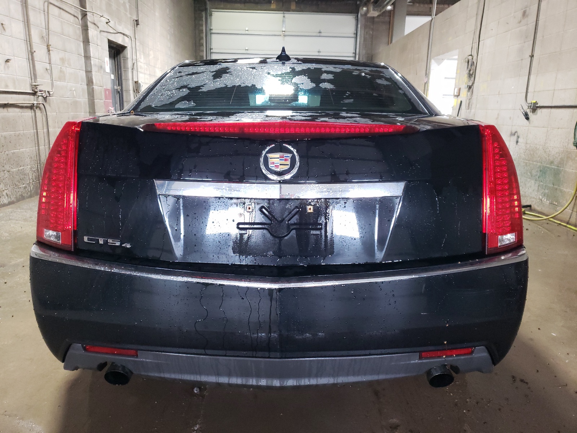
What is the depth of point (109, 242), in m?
1.36
